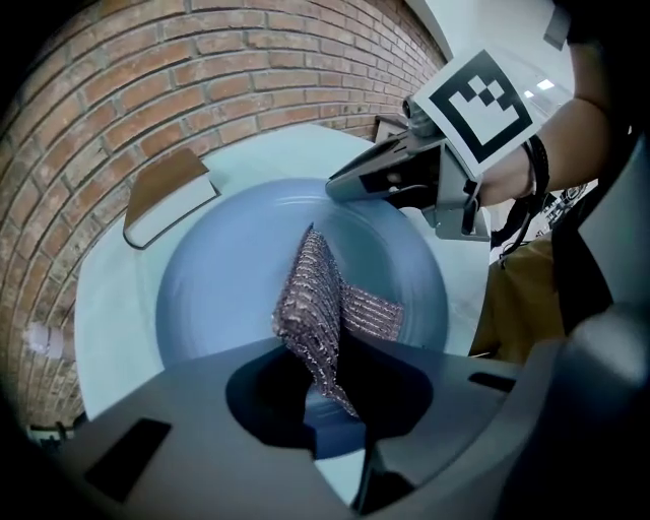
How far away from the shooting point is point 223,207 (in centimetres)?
14.9

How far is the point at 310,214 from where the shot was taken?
17.4 cm

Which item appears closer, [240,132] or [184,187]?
[184,187]

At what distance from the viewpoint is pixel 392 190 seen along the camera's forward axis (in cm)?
12.7

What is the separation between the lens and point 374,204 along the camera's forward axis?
6.18 inches

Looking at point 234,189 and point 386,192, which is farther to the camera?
point 234,189

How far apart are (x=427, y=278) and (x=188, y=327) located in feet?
0.691

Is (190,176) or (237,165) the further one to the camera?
(237,165)

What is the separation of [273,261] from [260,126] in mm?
444

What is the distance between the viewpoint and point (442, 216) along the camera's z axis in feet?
0.399

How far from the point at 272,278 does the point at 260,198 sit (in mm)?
94

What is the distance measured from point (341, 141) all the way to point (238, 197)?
321 mm

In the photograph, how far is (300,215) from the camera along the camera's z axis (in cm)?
17.3

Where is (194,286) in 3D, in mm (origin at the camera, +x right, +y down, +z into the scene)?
(-119, 30, 119)

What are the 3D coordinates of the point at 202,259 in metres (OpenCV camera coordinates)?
(-0.118, 0.005, 0.132)

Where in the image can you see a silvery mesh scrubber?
(320, 305)

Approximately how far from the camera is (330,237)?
0.165 m

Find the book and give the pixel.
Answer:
(168, 192)

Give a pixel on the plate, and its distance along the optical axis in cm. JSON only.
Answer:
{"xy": [234, 274], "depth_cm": 14.0}

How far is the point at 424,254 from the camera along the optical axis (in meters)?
0.126
